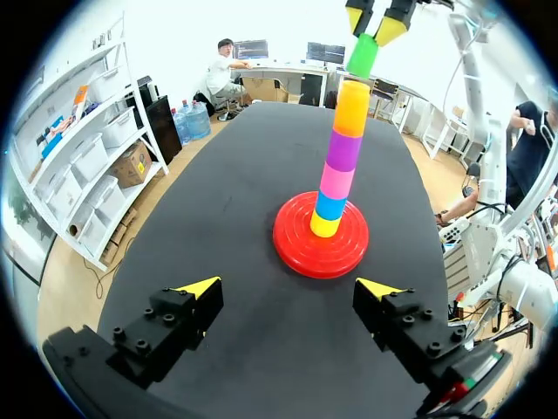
depth from camera for the point at [372, 156]
(Unit: cm) Answer in a sentence.

The point at [372, 156] sits about 50cm away.

What's the z-distance of the point at [404, 188] from the camera? (Unit: cm) Tell me briefly.

About 42cm.

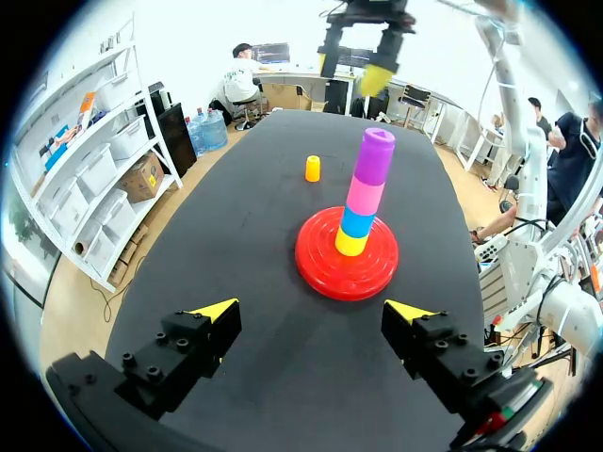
depth from camera for the point at [447, 169]
(Unit: cm) Answer in a sentence.

The point at [447, 169] sits about 175cm away.

What's the z-distance of the point at [236, 217] from the camera? (Unit: cm) Tell me briefly.

About 37cm.

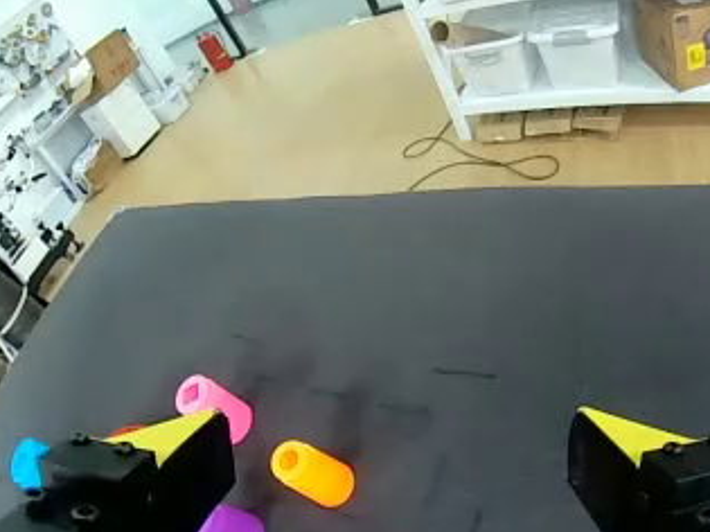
depth from camera for the point at [276, 240]
(Unit: cm) Answer in a sentence.

The point at [276, 240] sits about 51cm away.

What's the z-distance of the point at [451, 102] from the camera? (Unit: cm) Tell me briefly.

About 157cm.

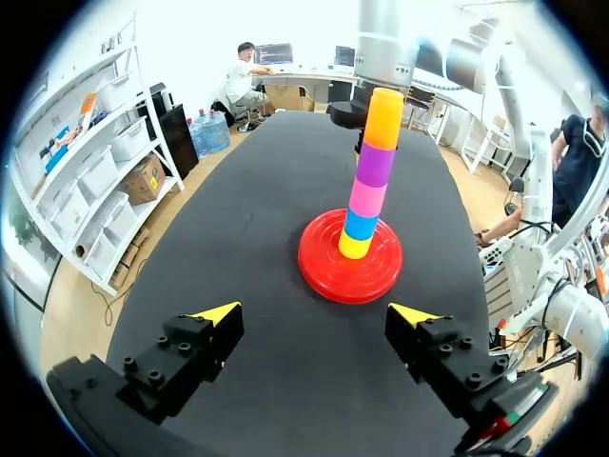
depth from camera for the point at [234, 255]
(Unit: cm) Answer in a sentence.

The point at [234, 255] sits about 32cm away.

What's the z-distance of the point at [326, 122] from the camera? (Unit: cm) Tell me briefly.

About 68cm.

